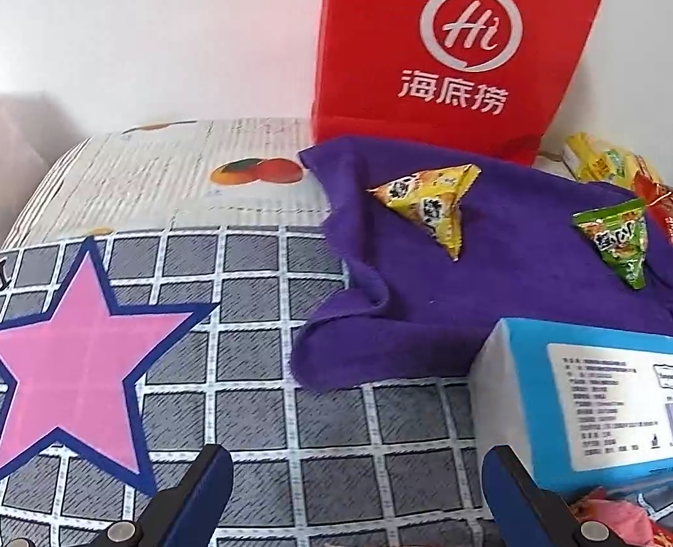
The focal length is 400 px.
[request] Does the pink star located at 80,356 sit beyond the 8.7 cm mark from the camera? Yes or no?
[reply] yes
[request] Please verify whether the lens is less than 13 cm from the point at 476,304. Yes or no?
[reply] no
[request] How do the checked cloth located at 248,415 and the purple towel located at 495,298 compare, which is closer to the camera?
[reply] The nearer one is the checked cloth.
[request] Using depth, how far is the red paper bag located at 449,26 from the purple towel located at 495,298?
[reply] The distance is about 21.9 cm.
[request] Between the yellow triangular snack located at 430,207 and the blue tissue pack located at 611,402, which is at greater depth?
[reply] It's the yellow triangular snack.
